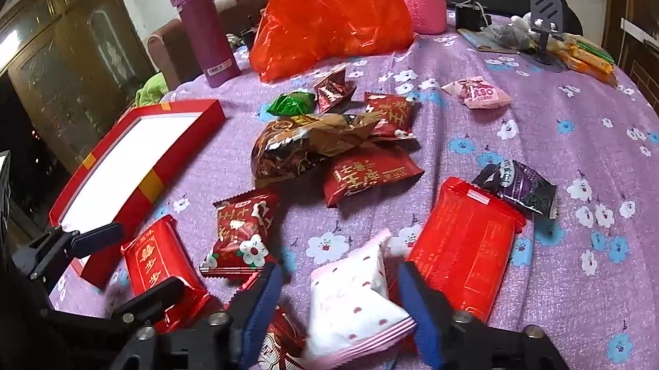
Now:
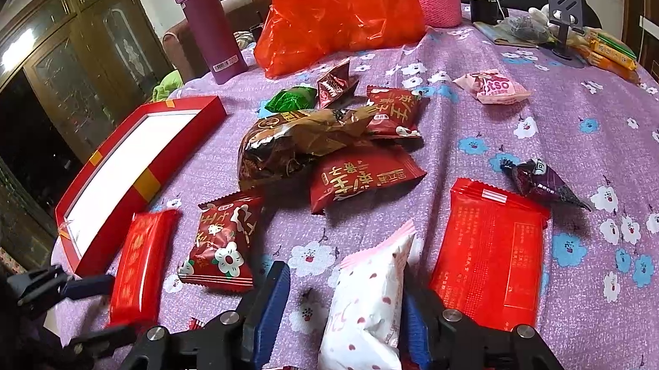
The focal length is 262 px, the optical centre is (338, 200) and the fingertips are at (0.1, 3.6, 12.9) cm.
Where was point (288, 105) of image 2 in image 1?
[290, 109]
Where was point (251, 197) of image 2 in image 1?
[266, 194]
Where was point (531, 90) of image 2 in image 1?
[512, 95]
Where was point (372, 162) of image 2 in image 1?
[377, 161]
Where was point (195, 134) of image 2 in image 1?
[197, 136]
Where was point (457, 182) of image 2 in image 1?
[449, 180]
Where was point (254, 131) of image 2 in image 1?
[270, 133]
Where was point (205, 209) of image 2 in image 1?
[220, 206]
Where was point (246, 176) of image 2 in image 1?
[264, 174]
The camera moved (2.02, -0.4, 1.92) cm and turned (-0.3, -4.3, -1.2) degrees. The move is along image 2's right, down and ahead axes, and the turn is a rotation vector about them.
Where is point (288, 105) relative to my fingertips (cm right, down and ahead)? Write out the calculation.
In image 1: (290, 109)
Lens distortion: small
With the camera's turn undone = (290, 109) rotated by (0.3, 4.3, 1.2) degrees = (312, 108)
Disparity in x = 312 - 288 = 24 px
Pixels from centre = 312 - 338 = -26 px
Depth = (focal length * move right - pixels from centre * move ahead) / disparity = (262 * 2.02 - (-26) * 1.92) / 24 = (529.24 - (-49.92)) / 24 = 579.16 / 24 = 24.1 cm
Right of the camera ~ -4.9 cm
Down from the camera ~ -9.3 cm
Offset = (right, down, depth) - fingertips = (-4.9, -9.3, 24.1) - (0.1, 3.6, 12.9) = (-5.0, -12.9, 11.2) cm
Would closing now pinch that exact spot? no
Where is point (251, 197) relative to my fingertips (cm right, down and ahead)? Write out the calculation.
In image 1: (266, 194)
Lens distortion: small
With the camera's turn undone = (266, 194) rotated by (0.3, 4.3, 1.2) degrees = (287, 191)
Disparity in x = 287 - 251 = 36 px
Pixels from centre = 287 - 338 = -51 px
Depth = (focal length * move right - pixels from centre * move ahead) / disparity = (262 * 2.02 - (-51) * 1.92) / 36 = (529.24 - (-97.92)) / 36 = 627.16 / 36 = 17.4 cm
Right of the camera ~ -6.0 cm
Down from the camera ~ -0.2 cm
Offset = (right, down, depth) - fingertips = (-6.0, -0.2, 17.4) - (0.1, 3.6, 12.9) = (-6.1, -3.8, 4.5) cm
Would closing now pinch that exact spot? no
